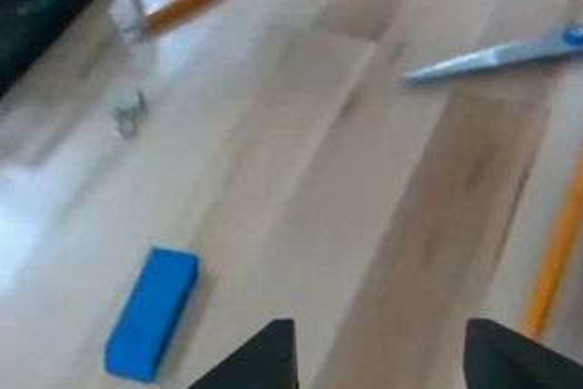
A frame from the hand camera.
**To find the blue block at (149, 309) in a copy of this photo rotated 180 degrees, should you look on the left or right?**
right

**Is the blue block at (149, 309) neither right of the centre nor in the exact middle of the photo?**
yes

